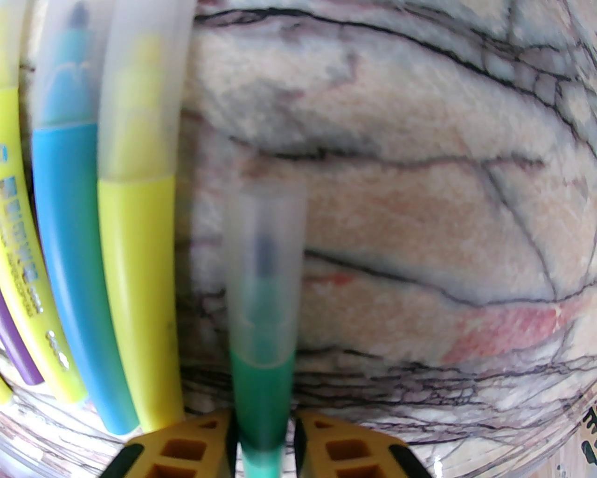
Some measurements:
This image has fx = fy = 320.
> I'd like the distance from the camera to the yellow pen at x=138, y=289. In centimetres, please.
It's 5.7 cm away.
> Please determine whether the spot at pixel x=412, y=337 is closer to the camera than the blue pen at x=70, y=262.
no
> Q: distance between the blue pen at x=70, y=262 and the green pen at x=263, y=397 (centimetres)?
approx 5.4 cm
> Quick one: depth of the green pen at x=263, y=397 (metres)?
I'd estimate 0.070 m.
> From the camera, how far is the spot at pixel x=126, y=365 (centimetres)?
6.6 cm.
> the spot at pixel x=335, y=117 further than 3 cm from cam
yes
